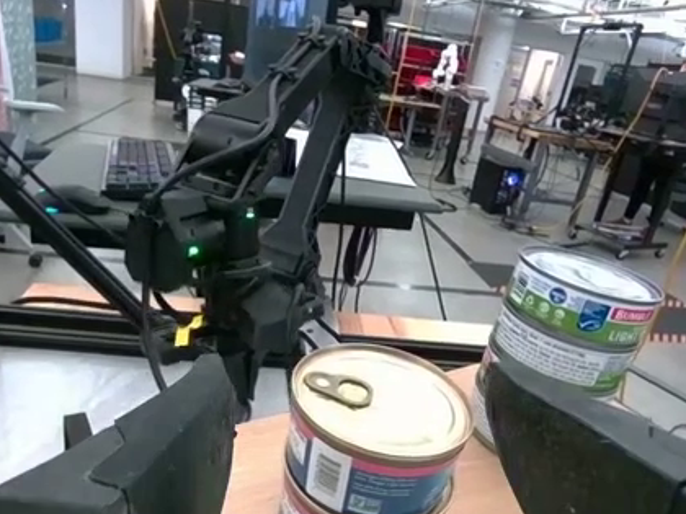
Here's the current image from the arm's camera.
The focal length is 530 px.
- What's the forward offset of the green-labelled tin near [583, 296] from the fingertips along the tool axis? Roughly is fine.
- Estimated 184 millimetres.
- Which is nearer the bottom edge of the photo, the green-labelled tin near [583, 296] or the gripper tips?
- The gripper tips are nearer the bottom of the photo than the green-labelled tin near [583, 296].
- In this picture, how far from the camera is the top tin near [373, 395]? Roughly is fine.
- Maybe 244 millimetres.
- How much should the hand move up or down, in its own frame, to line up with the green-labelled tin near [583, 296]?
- Shift 53 millimetres down.
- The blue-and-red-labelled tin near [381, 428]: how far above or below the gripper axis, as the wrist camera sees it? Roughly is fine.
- Roughly 79 millimetres down.
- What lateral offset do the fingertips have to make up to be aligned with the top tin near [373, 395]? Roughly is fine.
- About 14 millimetres right, I think.
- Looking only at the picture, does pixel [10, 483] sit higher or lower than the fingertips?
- In the picture, pixel [10, 483] appears lower than the fingertips.
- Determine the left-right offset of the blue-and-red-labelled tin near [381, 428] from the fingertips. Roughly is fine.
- Approximately 15 millimetres right.
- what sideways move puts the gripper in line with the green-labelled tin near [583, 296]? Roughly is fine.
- 140 millimetres right or so.
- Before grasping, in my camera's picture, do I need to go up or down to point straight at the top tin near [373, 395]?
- Direction: down.
